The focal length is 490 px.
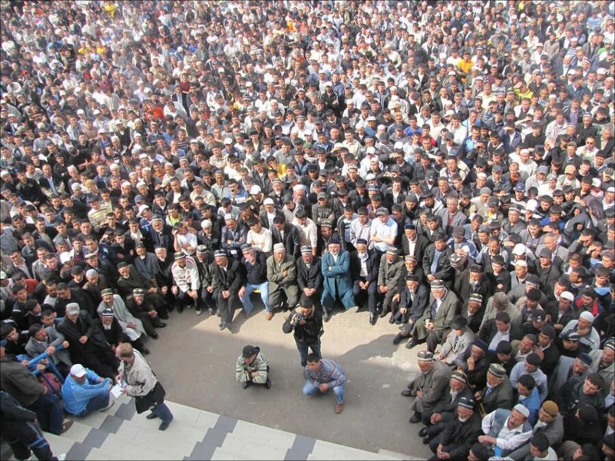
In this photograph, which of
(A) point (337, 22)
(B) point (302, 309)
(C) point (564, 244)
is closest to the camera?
(B) point (302, 309)

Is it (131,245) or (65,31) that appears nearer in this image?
(131,245)

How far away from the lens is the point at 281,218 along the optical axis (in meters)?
8.34

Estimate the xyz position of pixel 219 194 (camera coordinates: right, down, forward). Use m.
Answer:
(-1.78, -0.71, 9.85)

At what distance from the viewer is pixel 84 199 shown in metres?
10.5

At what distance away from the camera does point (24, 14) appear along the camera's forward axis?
19.5 metres

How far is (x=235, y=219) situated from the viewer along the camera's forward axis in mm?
8711

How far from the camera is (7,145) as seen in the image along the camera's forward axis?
41.4 ft

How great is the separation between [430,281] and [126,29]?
15.7 m

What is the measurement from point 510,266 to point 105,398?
19.9 feet

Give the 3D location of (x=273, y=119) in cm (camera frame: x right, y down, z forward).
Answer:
(-84, -277, 1218)

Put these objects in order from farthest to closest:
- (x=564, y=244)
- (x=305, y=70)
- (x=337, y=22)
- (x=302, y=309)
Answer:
(x=337, y=22)
(x=305, y=70)
(x=564, y=244)
(x=302, y=309)

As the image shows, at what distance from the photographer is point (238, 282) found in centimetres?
828

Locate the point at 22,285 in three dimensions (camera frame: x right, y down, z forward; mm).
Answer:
(-4248, 826, 7316)

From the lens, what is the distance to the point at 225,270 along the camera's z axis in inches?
326

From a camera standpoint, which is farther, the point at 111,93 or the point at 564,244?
the point at 111,93

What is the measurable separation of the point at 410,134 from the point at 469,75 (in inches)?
143

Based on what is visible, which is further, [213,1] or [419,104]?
[213,1]

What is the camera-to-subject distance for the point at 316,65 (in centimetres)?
1402

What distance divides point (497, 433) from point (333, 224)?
437 centimetres

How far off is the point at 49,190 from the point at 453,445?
1005 centimetres

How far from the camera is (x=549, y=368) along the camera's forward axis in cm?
599

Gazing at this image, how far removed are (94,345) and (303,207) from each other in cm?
412
